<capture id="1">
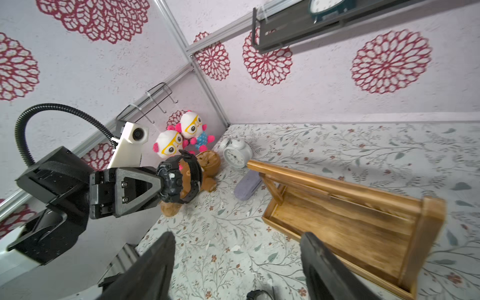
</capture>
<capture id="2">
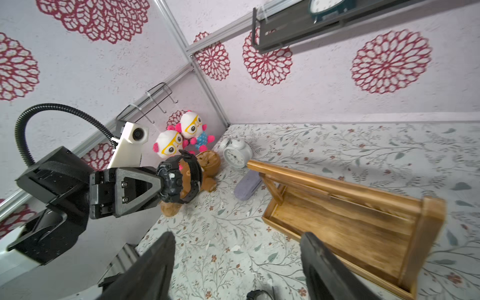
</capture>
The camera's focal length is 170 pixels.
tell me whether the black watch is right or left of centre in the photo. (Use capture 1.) left
